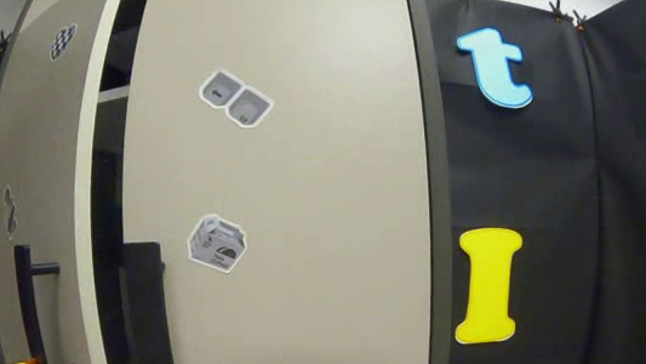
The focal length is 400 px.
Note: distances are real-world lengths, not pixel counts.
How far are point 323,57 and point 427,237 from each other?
184 millimetres

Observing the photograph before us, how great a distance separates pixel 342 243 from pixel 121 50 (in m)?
0.53

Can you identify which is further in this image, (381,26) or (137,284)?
(381,26)

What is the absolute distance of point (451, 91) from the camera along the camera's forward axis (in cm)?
95.4

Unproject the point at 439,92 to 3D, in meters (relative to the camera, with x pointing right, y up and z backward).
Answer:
(0.094, 0.085, -0.303)

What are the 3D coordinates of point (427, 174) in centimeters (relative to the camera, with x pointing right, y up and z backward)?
(8.0, 0.8, -29.2)

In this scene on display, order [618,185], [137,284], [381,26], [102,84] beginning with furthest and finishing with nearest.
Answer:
1. [618,185]
2. [102,84]
3. [381,26]
4. [137,284]

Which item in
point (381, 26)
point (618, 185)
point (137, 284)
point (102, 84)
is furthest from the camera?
point (618, 185)

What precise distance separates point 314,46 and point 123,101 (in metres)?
0.23

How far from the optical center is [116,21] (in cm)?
44.4

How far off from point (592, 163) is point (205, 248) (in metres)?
1.03

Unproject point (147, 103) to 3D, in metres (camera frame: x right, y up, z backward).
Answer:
(-0.150, 0.081, -0.307)

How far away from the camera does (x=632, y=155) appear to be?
769mm

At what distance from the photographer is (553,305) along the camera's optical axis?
2.725 ft

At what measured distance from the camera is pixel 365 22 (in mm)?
315

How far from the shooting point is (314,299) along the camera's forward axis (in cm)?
27.5

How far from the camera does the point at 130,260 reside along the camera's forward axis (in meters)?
0.25

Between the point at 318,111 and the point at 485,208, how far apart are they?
729 millimetres

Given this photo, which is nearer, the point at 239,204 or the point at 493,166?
the point at 239,204

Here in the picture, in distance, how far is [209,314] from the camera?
274 mm

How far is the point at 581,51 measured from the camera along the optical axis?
95.7cm

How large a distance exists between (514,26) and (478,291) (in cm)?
89.1

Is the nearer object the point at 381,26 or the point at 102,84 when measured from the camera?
the point at 381,26
